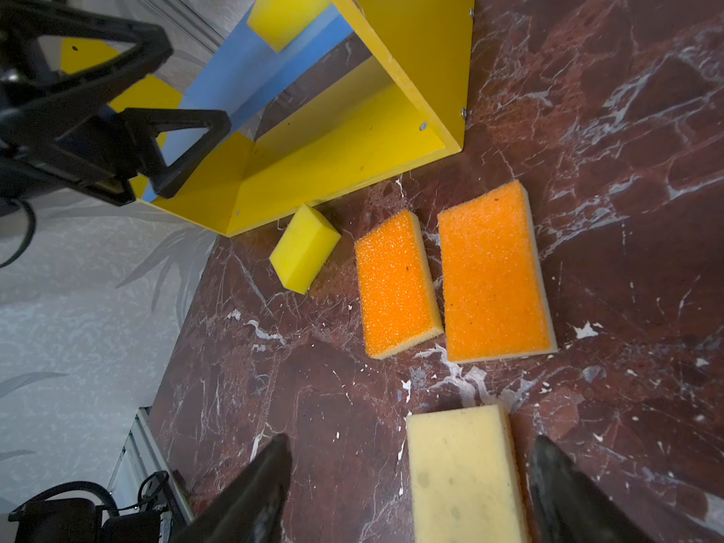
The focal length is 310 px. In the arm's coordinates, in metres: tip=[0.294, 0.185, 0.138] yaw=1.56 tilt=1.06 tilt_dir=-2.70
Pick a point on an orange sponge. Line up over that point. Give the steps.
Orange sponge: at (497, 311)
Spot straight below the gripper: (533, 436)
Offset right in the image ≈ -0.004 m
Offset up in the image ≈ 0.070 m
Image right, in the arm's axes = (cos(yaw), sin(yaw)) = (cos(1.56), sin(1.56)) = (0.011, 1.000)
Image up, in the arm's axes = (-sin(yaw), cos(yaw)) = (-1.000, 0.011)
Move = offset right × image right + offset up × image up = -0.004 × (0.011, 1.000) + 0.070 × (-1.000, 0.011) = (-0.070, -0.003) m
Target = tip + move = (0.294, 0.185) + (-0.070, -0.003) = (0.224, 0.182) m
Distance to move = √((-0.070)² + (-0.003)²) = 0.070 m
Already lined up (within 0.02 m)? 0.070 ≥ 0.02, so no
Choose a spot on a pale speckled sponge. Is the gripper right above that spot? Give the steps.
Pale speckled sponge: at (467, 502)
Spot straight below the gripper: (533, 436)
Offset right in the image ≈ -0.037 m
Offset up in the image ≈ -0.031 m
Image right, in the arm's axes = (cos(yaw), sin(yaw)) = (cos(1.56), sin(1.56)) = (0.011, 1.000)
Image up, in the arm's axes = (-sin(yaw), cos(yaw)) = (-1.000, 0.011)
Move = offset right × image right + offset up × image up = -0.037 × (0.011, 1.000) + (-0.031) × (-1.000, 0.011) = (0.031, -0.037) m
Target = tip + move = (0.294, 0.185) + (0.031, -0.037) = (0.325, 0.148) m
Distance to move = √(0.031² + (-0.037)²) = 0.048 m
Lined up (within 0.02 m)? 0.048 ≥ 0.02, so no
